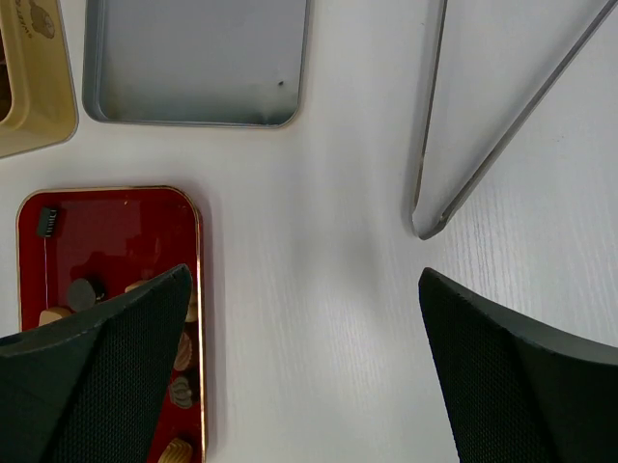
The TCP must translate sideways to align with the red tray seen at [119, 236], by 158 mm to the left.
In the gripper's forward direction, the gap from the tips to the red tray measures 116 mm.
